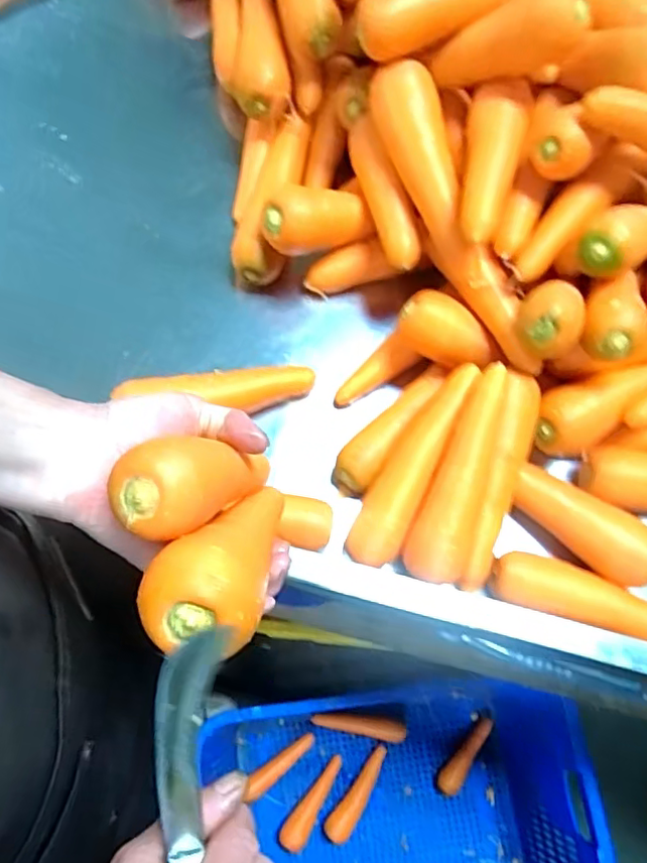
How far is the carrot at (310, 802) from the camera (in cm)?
113.3
